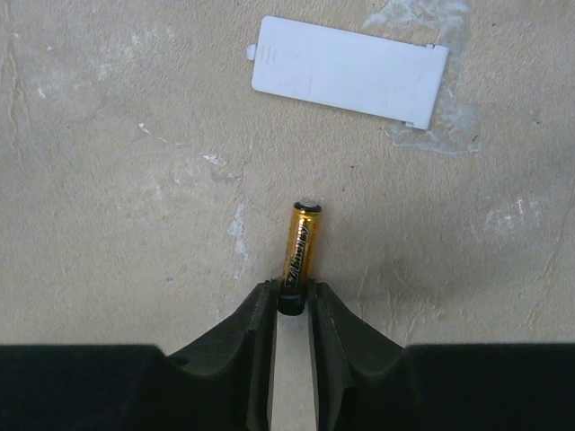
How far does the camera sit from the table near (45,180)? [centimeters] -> It's about 15.1cm away.
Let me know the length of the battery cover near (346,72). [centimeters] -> Approximately 6.4cm.
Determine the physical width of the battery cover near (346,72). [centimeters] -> Maybe 2.4cm.
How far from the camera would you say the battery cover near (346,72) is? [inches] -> Roughly 5.1in.
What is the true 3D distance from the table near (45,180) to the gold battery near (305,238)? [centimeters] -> Looks like 10.4cm.
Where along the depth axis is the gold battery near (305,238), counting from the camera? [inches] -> The gold battery near (305,238) sits about 5.6in away.
